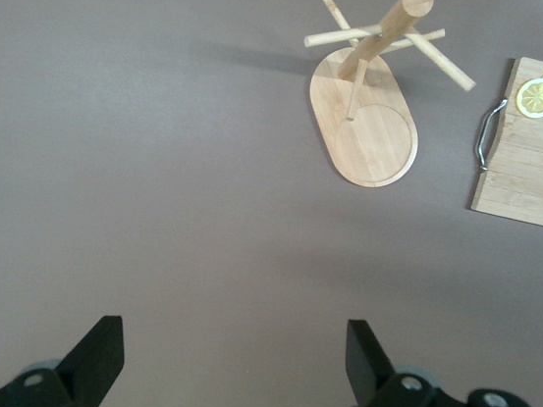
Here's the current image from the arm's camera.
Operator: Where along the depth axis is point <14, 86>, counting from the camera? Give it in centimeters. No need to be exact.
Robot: 58 centimeters
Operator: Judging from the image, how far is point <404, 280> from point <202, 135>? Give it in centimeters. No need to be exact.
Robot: 40 centimeters
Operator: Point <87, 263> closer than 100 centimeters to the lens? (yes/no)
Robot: Yes
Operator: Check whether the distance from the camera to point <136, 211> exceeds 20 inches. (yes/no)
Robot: Yes
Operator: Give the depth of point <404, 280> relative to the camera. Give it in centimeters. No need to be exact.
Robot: 64 centimeters
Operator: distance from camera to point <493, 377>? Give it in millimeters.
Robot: 661 millimeters
